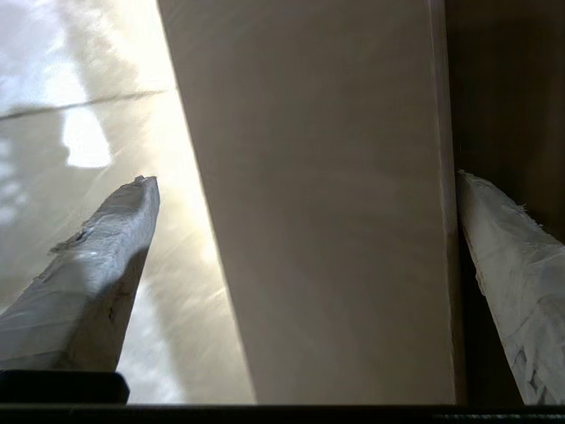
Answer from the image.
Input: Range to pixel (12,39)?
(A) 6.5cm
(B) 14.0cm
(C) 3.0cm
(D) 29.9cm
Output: (D) 29.9cm
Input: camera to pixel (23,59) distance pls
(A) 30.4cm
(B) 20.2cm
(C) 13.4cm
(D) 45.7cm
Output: (A) 30.4cm
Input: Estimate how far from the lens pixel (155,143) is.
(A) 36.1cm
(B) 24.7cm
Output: (A) 36.1cm
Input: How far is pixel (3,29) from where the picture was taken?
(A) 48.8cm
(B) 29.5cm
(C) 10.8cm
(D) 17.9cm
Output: (B) 29.5cm
